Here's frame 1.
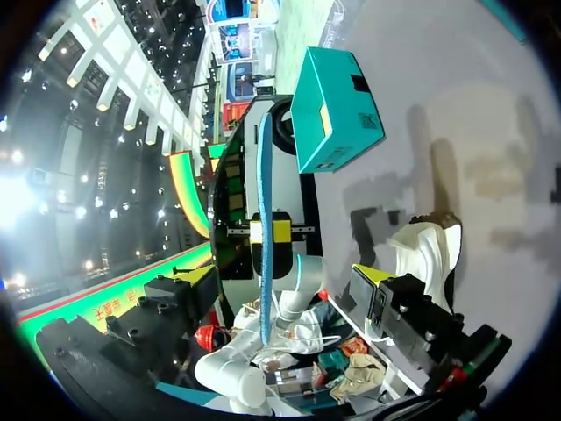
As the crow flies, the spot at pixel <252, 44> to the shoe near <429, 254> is 25.3 feet.
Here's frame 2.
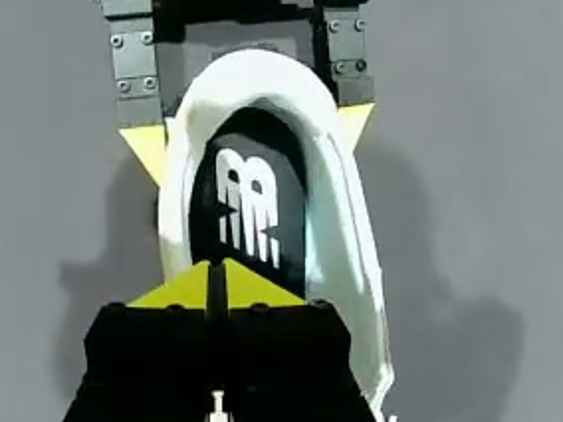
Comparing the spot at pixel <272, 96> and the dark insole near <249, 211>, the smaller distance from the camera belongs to the spot at pixel <272, 96>.
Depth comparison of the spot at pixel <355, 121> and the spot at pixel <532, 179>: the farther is the spot at pixel <532, 179>.
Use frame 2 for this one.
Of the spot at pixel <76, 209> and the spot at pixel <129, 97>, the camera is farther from the spot at pixel <76, 209>.
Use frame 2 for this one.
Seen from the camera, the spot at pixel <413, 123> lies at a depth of 0.8 feet.
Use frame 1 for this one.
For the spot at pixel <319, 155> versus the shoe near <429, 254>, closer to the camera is the shoe near <429, 254>.
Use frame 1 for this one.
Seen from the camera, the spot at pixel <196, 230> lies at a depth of 21.0 feet.
